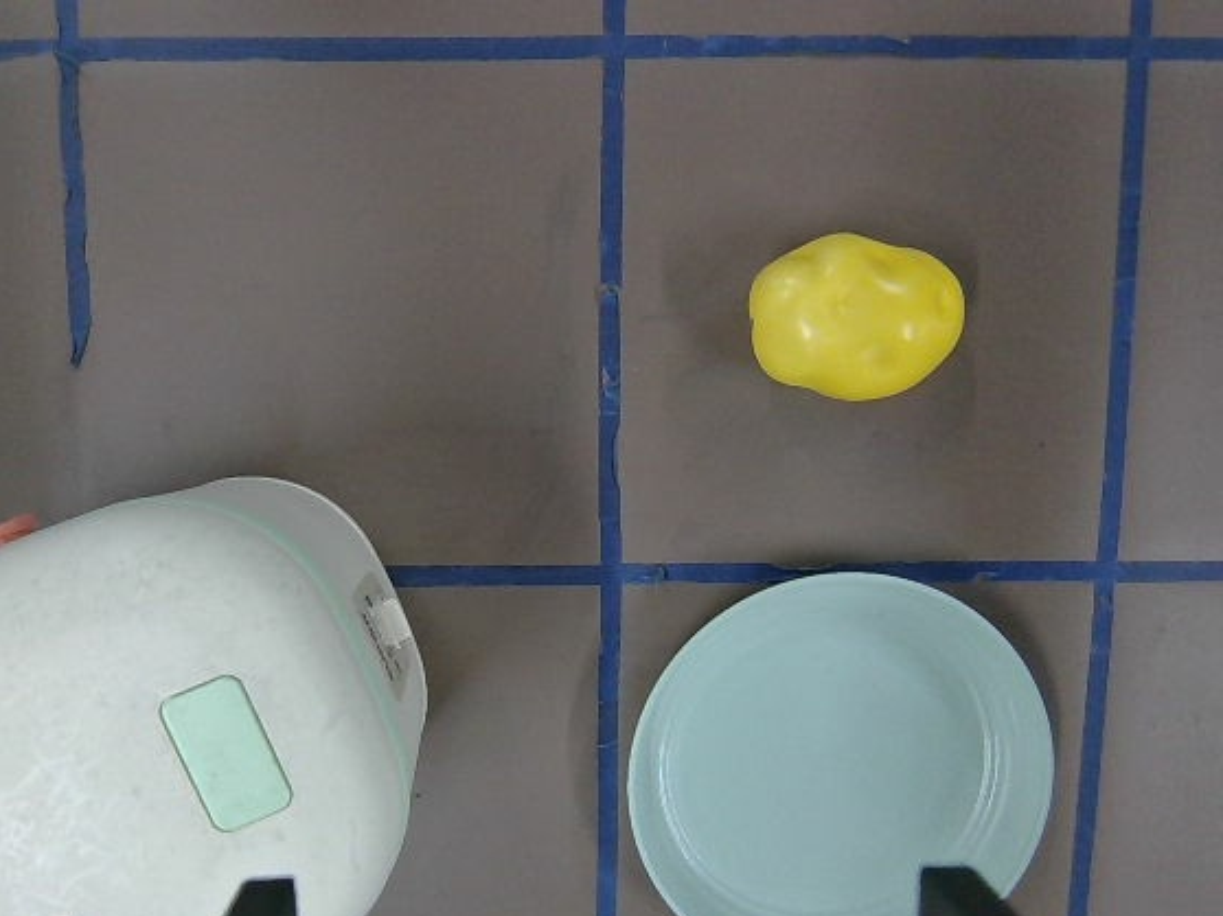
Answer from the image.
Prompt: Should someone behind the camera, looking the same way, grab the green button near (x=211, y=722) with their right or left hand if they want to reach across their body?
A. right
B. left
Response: A

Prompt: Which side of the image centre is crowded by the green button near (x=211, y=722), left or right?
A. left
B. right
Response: A

